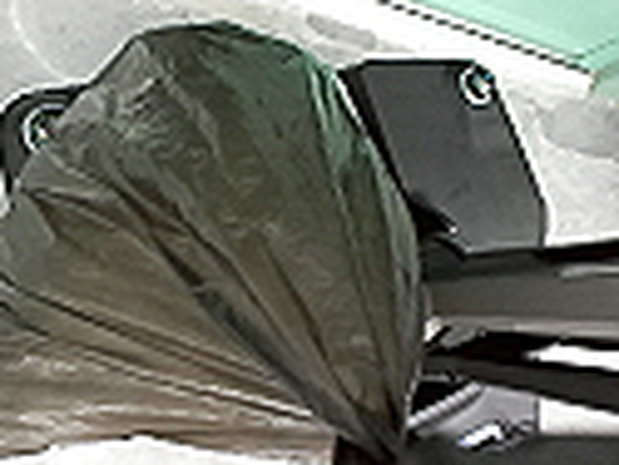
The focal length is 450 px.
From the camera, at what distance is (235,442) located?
153 millimetres

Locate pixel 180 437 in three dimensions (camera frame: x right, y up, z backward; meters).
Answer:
(-0.045, -0.072, -0.155)

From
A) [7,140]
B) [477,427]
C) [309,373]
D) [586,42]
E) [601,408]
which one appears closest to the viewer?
[309,373]

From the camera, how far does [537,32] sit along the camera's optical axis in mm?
1179

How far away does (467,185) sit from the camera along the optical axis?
0.612m

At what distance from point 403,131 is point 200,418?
0.511 m

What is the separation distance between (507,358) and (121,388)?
246 millimetres

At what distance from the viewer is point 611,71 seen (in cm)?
130.4

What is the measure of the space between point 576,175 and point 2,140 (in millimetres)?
1336

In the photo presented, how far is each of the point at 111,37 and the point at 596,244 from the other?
2.455 ft

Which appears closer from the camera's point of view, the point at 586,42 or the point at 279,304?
the point at 279,304

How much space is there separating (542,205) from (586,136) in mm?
814

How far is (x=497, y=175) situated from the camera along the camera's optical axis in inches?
25.15

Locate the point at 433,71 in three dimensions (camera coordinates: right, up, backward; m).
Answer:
(0.173, 0.226, -0.638)

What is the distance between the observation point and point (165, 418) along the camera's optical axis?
0.150m

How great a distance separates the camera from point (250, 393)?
140 millimetres

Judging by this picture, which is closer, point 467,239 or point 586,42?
point 467,239

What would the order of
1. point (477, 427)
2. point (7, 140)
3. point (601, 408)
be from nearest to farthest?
point (601, 408) → point (7, 140) → point (477, 427)

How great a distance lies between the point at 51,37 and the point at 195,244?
72.3 cm

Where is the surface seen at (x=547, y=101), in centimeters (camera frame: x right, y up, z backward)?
(64.2, 35.6, -124.8)

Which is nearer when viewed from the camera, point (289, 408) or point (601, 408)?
point (289, 408)

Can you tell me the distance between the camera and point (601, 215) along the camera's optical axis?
1.288 meters

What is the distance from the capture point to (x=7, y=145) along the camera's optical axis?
40.0cm
